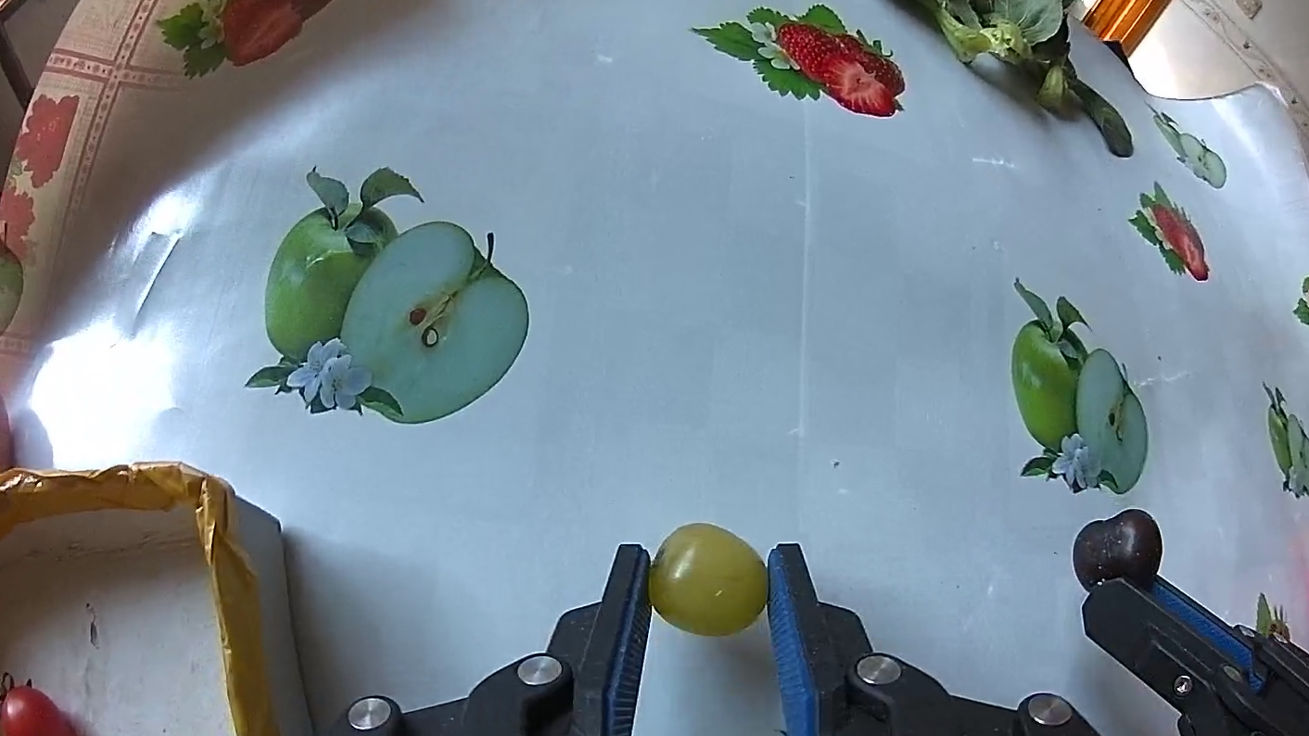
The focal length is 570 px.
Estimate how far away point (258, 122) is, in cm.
14.5
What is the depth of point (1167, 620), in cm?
9.9
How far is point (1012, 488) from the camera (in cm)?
17.3
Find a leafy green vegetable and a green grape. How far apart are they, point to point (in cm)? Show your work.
Leafy green vegetable: pixel (1005, 6), depth ≈ 23.7 cm
Green grape: pixel (705, 577), depth ≈ 11.2 cm
Offset across the image ≈ 32.4 cm
Depth offset = 23.7 - 11.2 = 12.5 cm
Total distance = √(offset across the image² + depth offset²) = √(32.4² + 12.5²) = 34.7 cm
